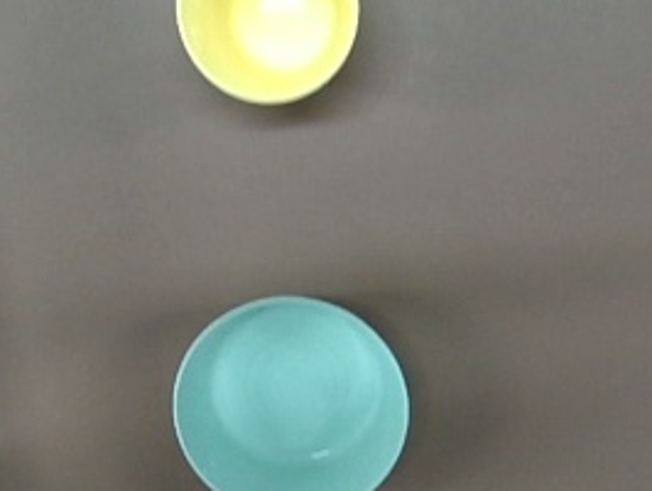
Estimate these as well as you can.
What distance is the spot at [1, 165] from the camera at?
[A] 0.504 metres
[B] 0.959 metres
[A] 0.504 metres
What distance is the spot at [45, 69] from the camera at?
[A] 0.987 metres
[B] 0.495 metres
[B] 0.495 metres
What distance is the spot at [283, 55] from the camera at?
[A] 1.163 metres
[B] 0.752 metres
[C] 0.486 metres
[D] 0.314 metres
[C] 0.486 metres
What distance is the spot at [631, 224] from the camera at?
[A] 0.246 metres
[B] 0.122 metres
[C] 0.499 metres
[C] 0.499 metres
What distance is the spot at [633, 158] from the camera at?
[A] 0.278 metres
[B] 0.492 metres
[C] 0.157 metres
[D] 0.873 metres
[B] 0.492 metres
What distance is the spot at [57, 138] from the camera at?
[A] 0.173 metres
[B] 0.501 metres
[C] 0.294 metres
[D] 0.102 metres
[B] 0.501 metres
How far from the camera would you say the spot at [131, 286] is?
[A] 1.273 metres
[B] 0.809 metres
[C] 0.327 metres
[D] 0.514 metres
[D] 0.514 metres
